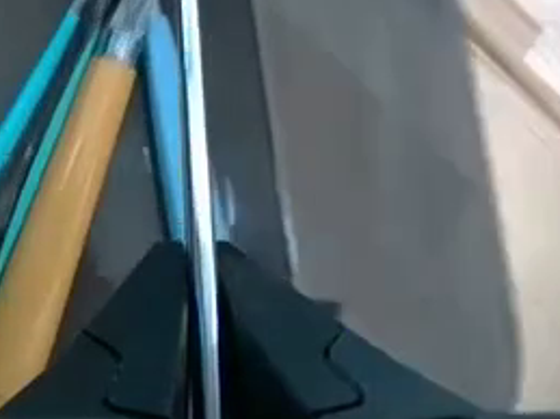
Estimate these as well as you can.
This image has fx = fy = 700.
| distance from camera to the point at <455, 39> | 24.0 centimeters |
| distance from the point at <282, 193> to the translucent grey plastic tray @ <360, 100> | 3.9 centimeters |
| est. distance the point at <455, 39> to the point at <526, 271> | 7.7 centimeters |
